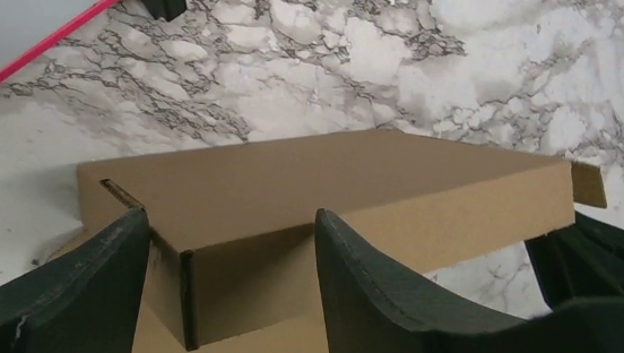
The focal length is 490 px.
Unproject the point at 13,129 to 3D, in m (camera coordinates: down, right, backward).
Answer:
(-0.022, -0.139, -0.212)

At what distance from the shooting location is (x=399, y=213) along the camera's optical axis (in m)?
0.177

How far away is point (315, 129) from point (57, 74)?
0.162 meters

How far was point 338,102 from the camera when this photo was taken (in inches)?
12.95

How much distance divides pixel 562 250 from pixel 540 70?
219 mm

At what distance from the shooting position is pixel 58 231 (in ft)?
0.758

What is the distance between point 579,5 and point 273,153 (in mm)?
391

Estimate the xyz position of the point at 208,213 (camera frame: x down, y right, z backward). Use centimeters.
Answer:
(1.2, -3.4, -15.9)

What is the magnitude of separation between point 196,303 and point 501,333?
9.9 centimetres

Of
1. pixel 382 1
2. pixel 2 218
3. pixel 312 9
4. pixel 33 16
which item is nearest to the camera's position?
pixel 33 16

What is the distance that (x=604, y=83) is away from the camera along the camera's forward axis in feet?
1.783

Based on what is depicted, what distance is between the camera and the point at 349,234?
120 mm

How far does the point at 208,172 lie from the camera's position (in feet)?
0.708

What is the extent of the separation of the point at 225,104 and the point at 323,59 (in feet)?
0.252

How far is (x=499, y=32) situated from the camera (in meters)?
0.422

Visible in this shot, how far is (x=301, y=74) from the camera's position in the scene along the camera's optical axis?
306 millimetres

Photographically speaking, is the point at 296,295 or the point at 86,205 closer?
the point at 296,295

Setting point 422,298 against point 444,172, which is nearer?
point 422,298

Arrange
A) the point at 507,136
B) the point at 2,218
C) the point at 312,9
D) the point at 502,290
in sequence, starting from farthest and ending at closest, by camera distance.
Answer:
the point at 502,290
the point at 507,136
the point at 312,9
the point at 2,218

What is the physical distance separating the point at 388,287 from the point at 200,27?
21.4cm

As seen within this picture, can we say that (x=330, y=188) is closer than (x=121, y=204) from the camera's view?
No

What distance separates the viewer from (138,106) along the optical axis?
246mm

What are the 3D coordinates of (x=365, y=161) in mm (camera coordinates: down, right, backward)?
(-8, 25, -242)
